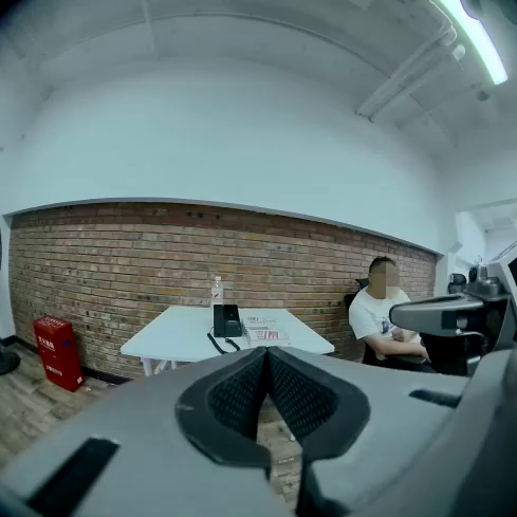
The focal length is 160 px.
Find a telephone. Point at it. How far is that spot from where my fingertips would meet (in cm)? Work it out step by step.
Where the fingertips would meet: at (274, 343), depth ≈ 11.0 cm
Telephone: at (226, 321), depth ≈ 68.7 cm
Ahead = object depth - fingertip depth = 68.7 - 11.0 = 57.7 cm
Right of the fingertips ≈ -17.3 cm
Down from the fingertips ≈ 18.1 cm
Total distance = √(ahead² + right² + down²) = √(57.7² + (-17.3)² + 18.1²) = 62.9 cm
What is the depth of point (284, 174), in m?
1.015
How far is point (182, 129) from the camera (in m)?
0.833
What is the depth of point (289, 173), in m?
1.022
